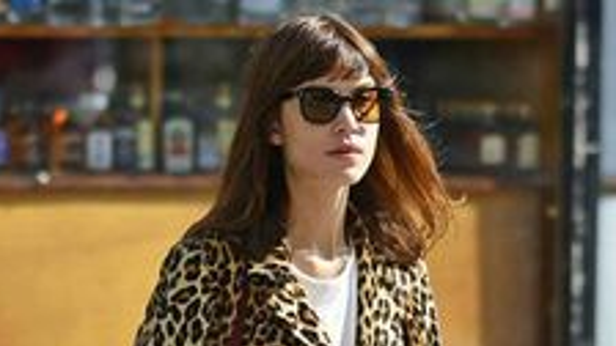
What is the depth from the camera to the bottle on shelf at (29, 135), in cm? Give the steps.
Edges: (25, 105), (29, 174)
Real size across the line of sight ≈ 17.5 cm
Apparent size = √((29 - 25)² + (174 - 105)²) = 69 px
Focal length ≈ 7030 px
Depth = focal length · real size / apparent size = 7030 · 17.5 / 69 = 1783.0 cm
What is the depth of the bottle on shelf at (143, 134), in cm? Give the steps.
Edges: (138, 83), (147, 174)
Real size across the line of sight ≈ 23.3 cm
Apparent size = √((147 - 138)² + (174 - 83)²) = 91 px
Depth = focal length · real size / apparent size = 7030 · 23.3 / 91 = 1800.0 cm
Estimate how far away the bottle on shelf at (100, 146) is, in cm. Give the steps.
Edges: (99, 125), (99, 172)
Real size across the line of sight ≈ 12.1 cm
Apparent size = 172 - 125 = 47 px
Depth = focal length · real size / apparent size = 7030 · 12.1 / 47 = 1809.9 cm
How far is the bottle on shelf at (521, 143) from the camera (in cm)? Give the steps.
Edges: (518, 102), (527, 175)
Real size across the line of sight ≈ 19.1 cm
Apparent size = √((527 - 518)² + (175 - 102)²) = 74 px
Depth = focal length · real size / apparent size = 7030 · 19.1 / 74 = 1814.5 cm
